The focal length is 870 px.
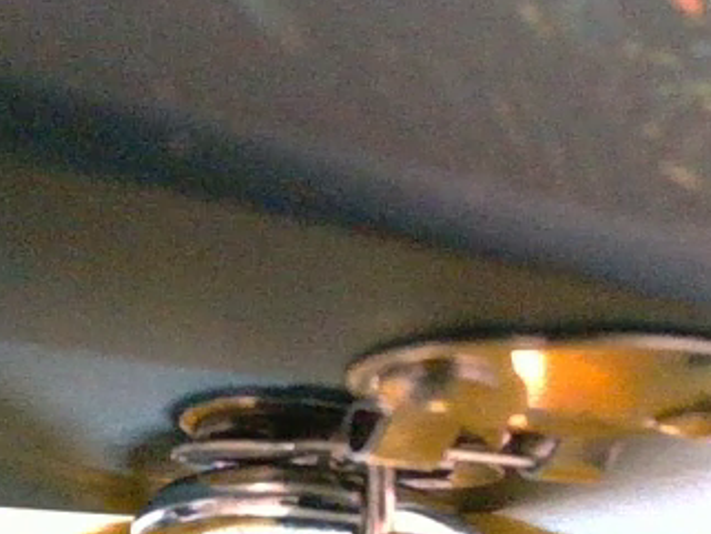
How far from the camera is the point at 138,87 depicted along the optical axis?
3.6cm

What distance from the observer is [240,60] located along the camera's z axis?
0.128ft

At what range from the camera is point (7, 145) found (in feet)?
0.114

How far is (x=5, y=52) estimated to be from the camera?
0.115 ft

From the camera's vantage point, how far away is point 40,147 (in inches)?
1.38

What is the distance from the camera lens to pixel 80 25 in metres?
0.037

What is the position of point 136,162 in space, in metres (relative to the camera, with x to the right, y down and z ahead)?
(-0.009, -0.004, 0.036)

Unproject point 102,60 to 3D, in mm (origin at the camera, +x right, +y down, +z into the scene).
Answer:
(-11, -9, 36)

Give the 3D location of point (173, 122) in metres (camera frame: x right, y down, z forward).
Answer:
(-0.008, -0.006, 0.037)

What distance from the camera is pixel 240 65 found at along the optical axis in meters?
0.039

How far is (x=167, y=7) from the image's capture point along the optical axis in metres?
0.039

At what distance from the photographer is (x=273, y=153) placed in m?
0.038
